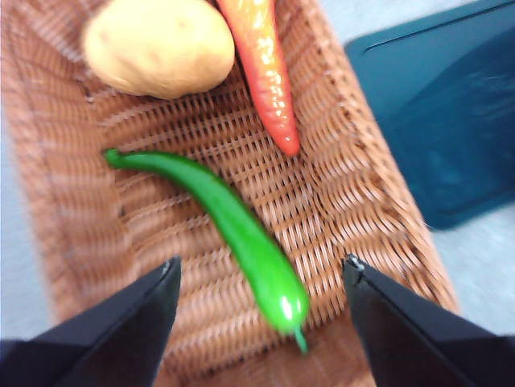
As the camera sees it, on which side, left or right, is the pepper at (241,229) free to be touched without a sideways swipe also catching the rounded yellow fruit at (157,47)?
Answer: right
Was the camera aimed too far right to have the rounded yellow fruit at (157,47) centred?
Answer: yes
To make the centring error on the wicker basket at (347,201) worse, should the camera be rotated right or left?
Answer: left
